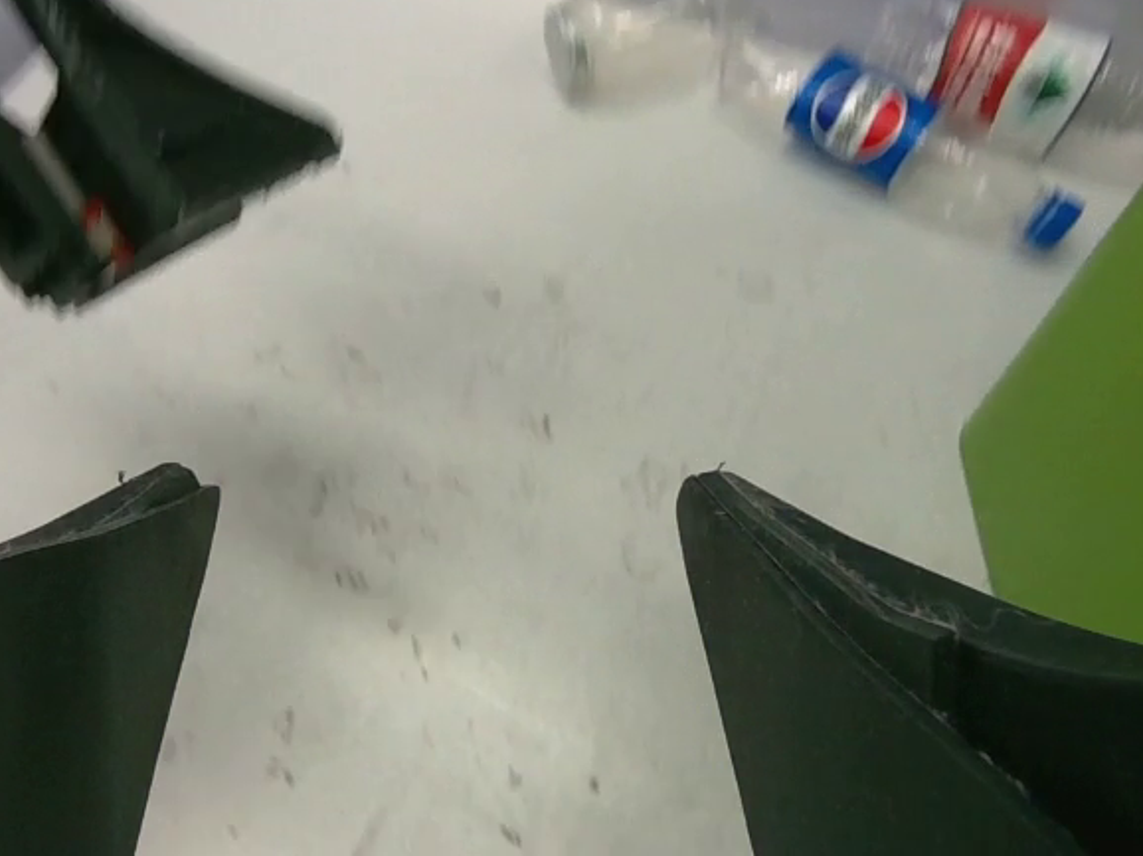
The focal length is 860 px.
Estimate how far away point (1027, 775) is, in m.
0.060
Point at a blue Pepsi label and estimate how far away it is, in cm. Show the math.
Pixel: (859, 115)
Endpoints: (805, 84), (912, 150)
Span in pixels = √((912 − 805)² + (150 − 84)²) = 126 px
Physical span ≈ 7.6 cm
Depth = focal length × physical span / span in pixels = 860 × 7.6 / 126 = 51.9 cm
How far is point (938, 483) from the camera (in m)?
0.452
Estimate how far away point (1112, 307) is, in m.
0.318
